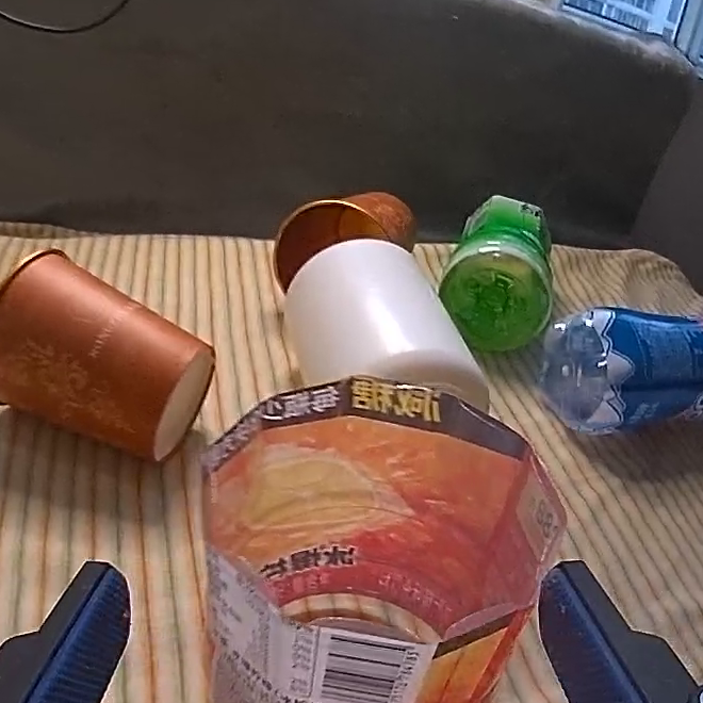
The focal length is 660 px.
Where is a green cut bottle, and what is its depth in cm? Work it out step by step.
Position in the image: (497, 285)
Endpoints: (441, 274), (552, 274)
Span in pixels = 552 − 441 = 111 px
True span ≈ 6.1 cm
Depth = focal length × true span ÷ span in pixels = 660 × 6.1 ÷ 111 = 36.3 cm
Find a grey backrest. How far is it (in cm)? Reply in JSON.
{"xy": [189, 83], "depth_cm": 40.9}
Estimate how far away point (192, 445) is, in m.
0.277
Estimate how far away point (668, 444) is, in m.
0.333
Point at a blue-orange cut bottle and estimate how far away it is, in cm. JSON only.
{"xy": [647, 371], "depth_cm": 29.3}
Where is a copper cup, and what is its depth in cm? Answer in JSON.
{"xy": [93, 355], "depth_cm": 23.3}
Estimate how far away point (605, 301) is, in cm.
44.5
